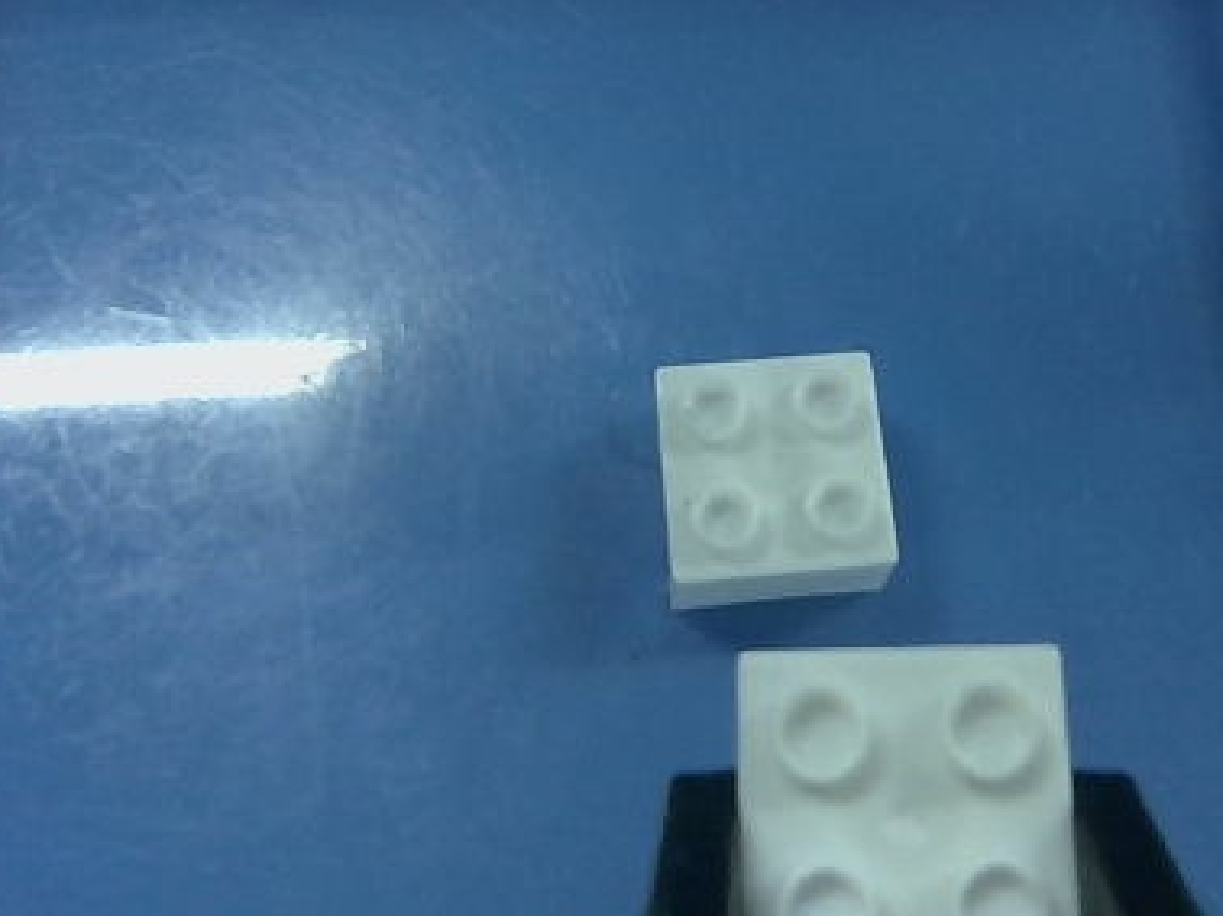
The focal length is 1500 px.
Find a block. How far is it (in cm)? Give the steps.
Position in the image: (907, 856)
Endpoints: (741, 827), (1067, 822)
Span in the image = √((1067 - 741)² + (827 - 822)²) = 326 px
Physical span ≈ 3.1 cm
Depth = focal length · physical span / span in the image = 1500 · 3.1 / 326 = 14.3 cm
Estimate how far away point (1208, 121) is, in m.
0.264
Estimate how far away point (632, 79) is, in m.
0.260
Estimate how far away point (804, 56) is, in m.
0.264
